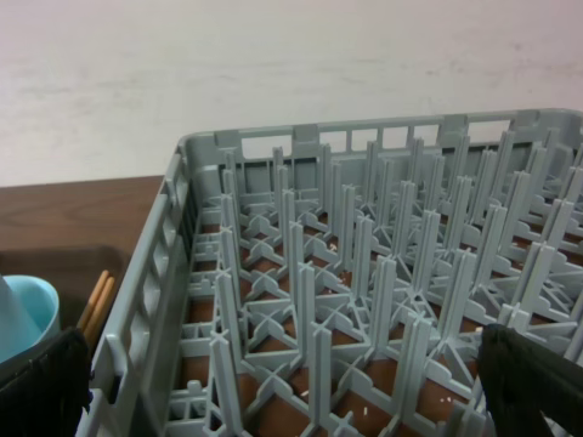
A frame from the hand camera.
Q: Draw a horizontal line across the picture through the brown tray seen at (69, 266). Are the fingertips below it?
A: Yes.
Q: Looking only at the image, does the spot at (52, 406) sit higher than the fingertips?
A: No.
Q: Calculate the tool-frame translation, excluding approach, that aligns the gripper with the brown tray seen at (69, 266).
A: It's 22.0 centimetres left and 14.9 centimetres down in the gripper's frame.
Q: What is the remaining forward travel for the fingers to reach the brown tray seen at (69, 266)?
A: It's 28.2 centimetres.
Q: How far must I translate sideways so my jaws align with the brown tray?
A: 22.0 centimetres left, approximately.
